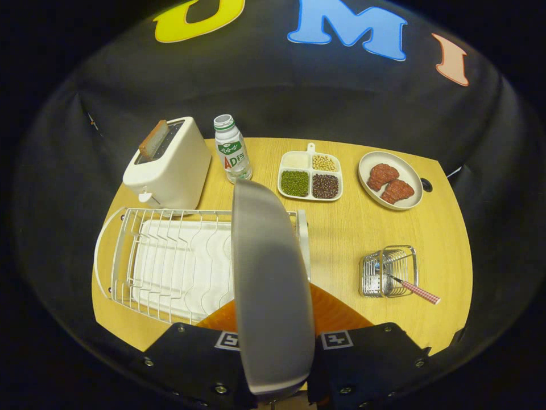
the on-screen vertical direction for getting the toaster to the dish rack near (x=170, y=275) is down
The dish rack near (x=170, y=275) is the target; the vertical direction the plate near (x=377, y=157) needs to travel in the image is down.
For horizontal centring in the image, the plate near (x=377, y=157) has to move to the left.
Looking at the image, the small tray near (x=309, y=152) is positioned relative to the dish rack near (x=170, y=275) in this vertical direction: up.
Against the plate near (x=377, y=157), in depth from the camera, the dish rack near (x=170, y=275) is closer.
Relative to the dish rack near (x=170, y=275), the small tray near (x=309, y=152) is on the right in the image.
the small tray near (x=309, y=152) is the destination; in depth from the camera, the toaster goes farther
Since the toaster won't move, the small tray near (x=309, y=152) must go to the left in the image to meet it.
